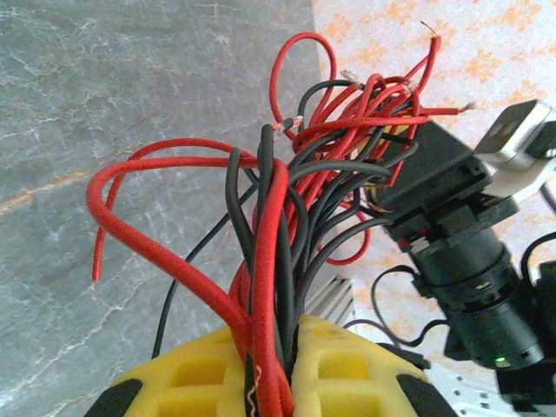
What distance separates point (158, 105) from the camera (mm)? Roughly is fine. About 261 millimetres.
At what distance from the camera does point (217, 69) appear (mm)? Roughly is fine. About 339 millimetres.
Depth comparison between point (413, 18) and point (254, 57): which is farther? Point (413, 18).
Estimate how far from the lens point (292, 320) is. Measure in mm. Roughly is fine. About 73 millimetres.
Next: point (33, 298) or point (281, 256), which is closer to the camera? Point (281, 256).
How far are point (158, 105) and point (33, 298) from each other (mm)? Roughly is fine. About 157 millimetres.
